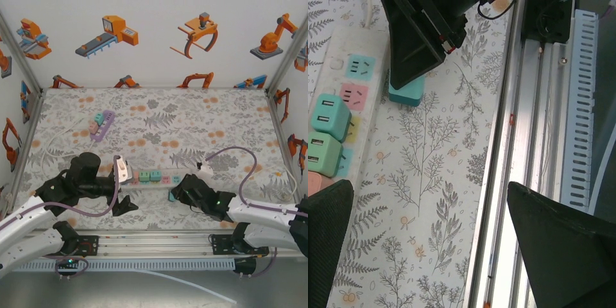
How far ahead along the tool axis is the aluminium rail at (513, 128) from the TCP?
17.1 centimeters
Relative to my fingertips, how far to the side is the aluminium rail at (513, 128)?
11.6 centimeters to the right
